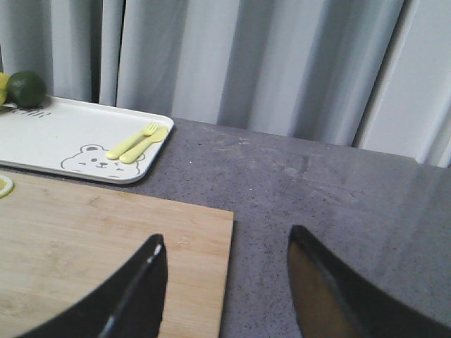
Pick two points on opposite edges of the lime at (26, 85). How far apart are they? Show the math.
Real size ≈ 6.9 cm
Opposite edges: (26, 70), (26, 107)
Size in the image = 107 - 70 = 37 px
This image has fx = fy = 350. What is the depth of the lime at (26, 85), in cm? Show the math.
Distance = focal length · real size / size in the image = 350 · 6.9 / 37 = 65.3 cm
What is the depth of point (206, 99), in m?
0.758
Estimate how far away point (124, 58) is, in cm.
71.2
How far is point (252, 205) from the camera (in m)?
0.498
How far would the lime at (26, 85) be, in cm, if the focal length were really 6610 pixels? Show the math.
Distance = focal length · real size / size in the image = 6610 · 6.9 / 37 = 1232.7 cm
